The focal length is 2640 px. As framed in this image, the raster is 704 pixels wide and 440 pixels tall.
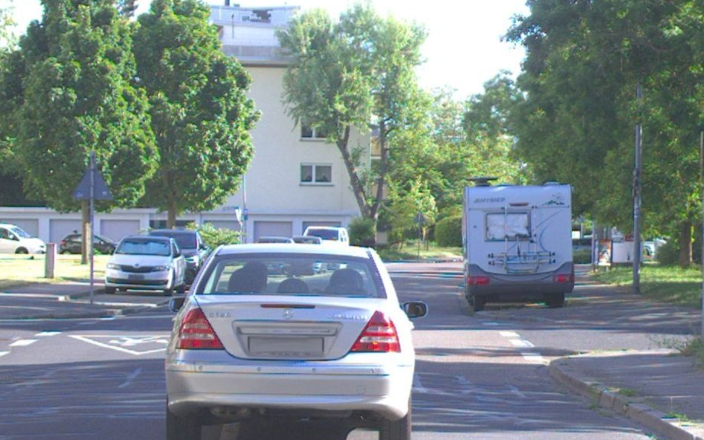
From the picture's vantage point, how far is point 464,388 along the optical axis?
89.3ft

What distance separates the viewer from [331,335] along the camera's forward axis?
55.5 feet

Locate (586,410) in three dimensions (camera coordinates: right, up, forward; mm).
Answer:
(2206, -1774, 24669)

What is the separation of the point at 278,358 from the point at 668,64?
4168 centimetres

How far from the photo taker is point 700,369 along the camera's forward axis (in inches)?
1152

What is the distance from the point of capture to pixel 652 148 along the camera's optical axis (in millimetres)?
63712

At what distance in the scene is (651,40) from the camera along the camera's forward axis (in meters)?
57.4

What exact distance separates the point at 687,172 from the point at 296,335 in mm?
44526

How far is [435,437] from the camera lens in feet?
65.4

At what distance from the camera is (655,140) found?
64962mm

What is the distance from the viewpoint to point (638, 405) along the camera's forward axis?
79.7 feet

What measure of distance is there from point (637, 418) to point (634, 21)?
34460mm

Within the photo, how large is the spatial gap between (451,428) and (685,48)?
36.7 m

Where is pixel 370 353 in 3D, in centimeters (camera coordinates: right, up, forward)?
(12, -85, 1692)

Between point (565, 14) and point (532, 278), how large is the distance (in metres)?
5.95

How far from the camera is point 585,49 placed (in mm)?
58347

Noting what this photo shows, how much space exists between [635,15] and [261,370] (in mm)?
39854

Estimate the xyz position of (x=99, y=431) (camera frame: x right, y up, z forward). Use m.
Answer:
(-1.91, -1.59, 20.07)
